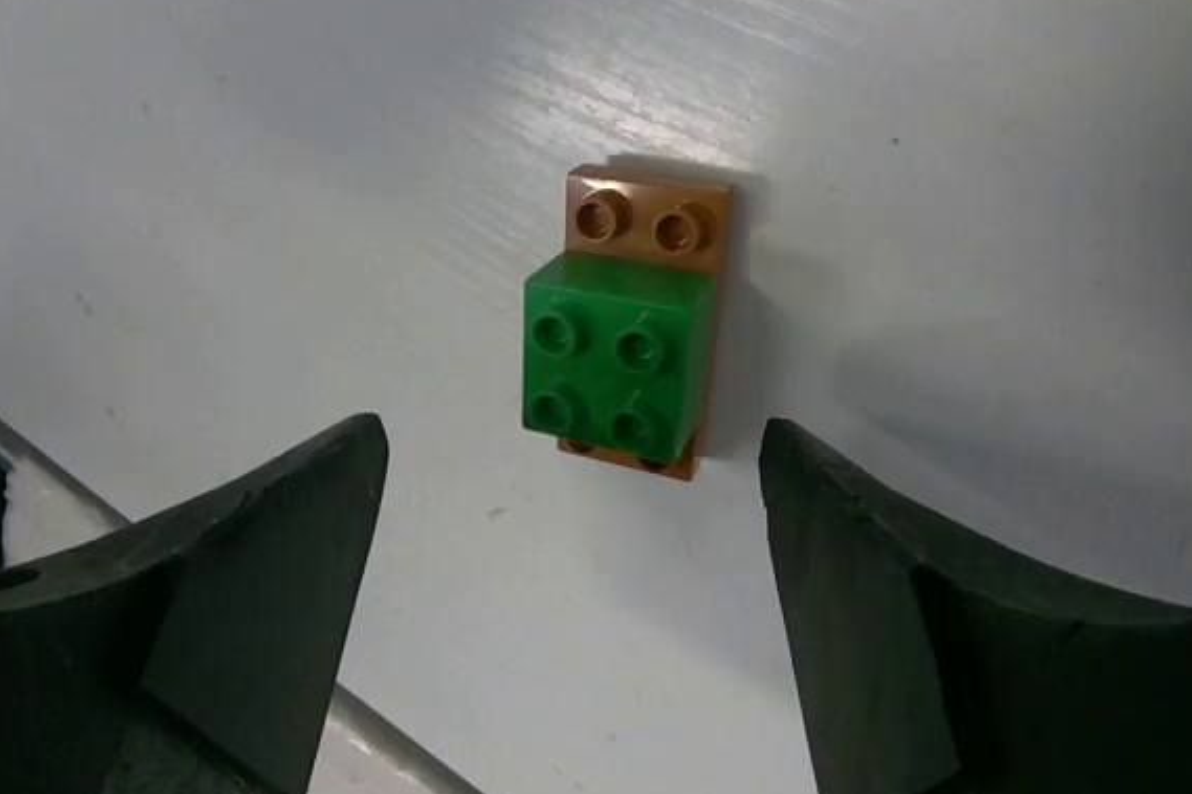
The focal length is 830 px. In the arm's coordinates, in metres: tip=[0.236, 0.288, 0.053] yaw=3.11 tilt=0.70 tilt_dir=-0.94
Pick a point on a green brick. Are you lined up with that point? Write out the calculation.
Green brick: at (616, 340)
Going straight down, the gripper lands at: (604, 410)
Offset right in the image ≈ 0.004 m
Offset up in the image ≈ 0.015 m
Image right, in the arm's axes = (cos(yaw), sin(yaw)) = (cos(3.11), sin(3.11)) = (-1.000, 0.032)
Image up, in the arm's axes = (-sin(yaw), cos(yaw)) = (-0.032, -1.000)
Move = offset right · image right + offset up · image up = 0.004 · (-1.000, 0.032) + 0.015 · (-0.032, -1.000) = (-0.004, -0.015) m
New position = tip + move = (0.236, 0.288) + (-0.004, -0.015) = (0.232, 0.273) m
Distance to move = √((-0.004)² + (-0.015)²) = 0.016 m
Lined up (within 0.02 m)? 0.016 < 0.02, so yes
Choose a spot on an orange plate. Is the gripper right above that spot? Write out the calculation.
Orange plate: at (635, 214)
Going straight down, the gripper lands at: (604, 410)
Offset right in the image ≈ -0.001 m
Offset up in the image ≈ 0.035 m
Image right, in the arm's axes = (cos(yaw), sin(yaw)) = (cos(3.11), sin(3.11)) = (-1.000, 0.032)
Image up, in the arm's axes = (-sin(yaw), cos(yaw)) = (-0.032, -1.000)
Move = offset right · image right + offset up · image up = -0.001 · (-1.000, 0.032) + 0.035 · (-0.032, -1.000) = (0.000, -0.035) m
New position = tip + move = (0.236, 0.288) + (0.000, -0.035) = (0.236, 0.253) m
Distance to move = √(0.000² + (-0.035)²) = 0.035 m
Lined up (within 0.02 m)? 0.035 ≥ 0.02, so no
